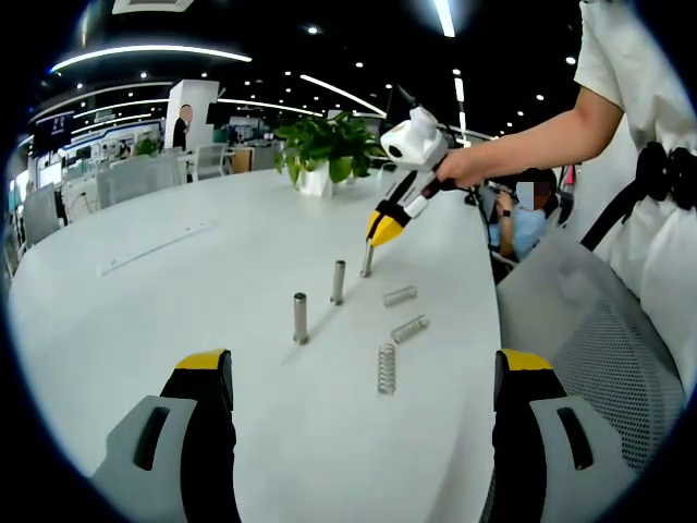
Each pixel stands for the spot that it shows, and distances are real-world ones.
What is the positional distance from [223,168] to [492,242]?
3.28m

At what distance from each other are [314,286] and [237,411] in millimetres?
198

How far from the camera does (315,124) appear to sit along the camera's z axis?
658 millimetres

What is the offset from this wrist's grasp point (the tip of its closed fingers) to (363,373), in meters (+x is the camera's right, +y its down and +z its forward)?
(0.001, 0.053, 0.084)

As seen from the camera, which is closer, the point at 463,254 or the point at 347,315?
the point at 347,315

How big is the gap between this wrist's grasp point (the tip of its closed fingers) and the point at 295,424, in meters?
0.10

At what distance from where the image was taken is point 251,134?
16.779 feet

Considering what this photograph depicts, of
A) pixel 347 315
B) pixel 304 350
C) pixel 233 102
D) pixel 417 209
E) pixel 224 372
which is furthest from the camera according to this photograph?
pixel 233 102

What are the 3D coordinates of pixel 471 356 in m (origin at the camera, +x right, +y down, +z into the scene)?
(0.131, 0.117, 0.227)

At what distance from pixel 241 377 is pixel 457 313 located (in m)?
0.28

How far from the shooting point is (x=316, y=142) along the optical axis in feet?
2.11

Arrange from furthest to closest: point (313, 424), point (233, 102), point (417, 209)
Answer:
point (233, 102), point (417, 209), point (313, 424)

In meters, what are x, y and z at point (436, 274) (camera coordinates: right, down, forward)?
(0.138, 0.032, 0.392)

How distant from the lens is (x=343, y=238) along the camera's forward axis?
474mm

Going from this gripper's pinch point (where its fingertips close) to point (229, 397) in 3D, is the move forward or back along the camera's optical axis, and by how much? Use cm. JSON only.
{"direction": "back", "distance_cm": 4.4}

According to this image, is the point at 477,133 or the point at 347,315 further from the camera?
the point at 477,133

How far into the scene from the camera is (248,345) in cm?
20.3

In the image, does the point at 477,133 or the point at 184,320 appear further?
the point at 477,133

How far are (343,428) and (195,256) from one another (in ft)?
1.14

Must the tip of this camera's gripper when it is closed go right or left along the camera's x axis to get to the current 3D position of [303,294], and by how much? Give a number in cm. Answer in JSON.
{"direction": "left", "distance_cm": 5.3}

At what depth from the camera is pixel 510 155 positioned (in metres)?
0.25

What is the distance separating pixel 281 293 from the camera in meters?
0.29

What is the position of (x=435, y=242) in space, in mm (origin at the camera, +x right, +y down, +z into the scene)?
(184, -33, 533)

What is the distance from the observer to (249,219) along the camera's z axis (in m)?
0.50

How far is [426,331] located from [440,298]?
8.3cm

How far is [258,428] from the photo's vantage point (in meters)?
0.13

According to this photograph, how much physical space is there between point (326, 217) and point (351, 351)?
406 millimetres
